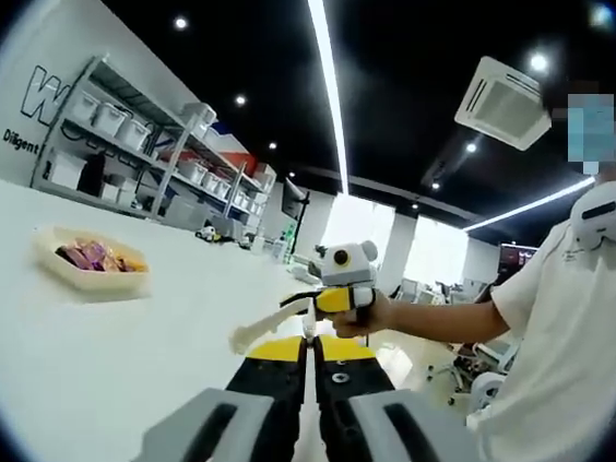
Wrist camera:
1. Tell me the distance between the point at (457, 236) and the point at (160, 97). Report lengths in metres.
6.84
2. In this photo, does the point at (407, 363) lie less than 4.8 meters from the point the shot was taken from?
Yes
3. What distance separates the point at (457, 236) from the camera, in metres?
5.15
4. What distance separates the point at (128, 271) from the camera, in metres?
0.25
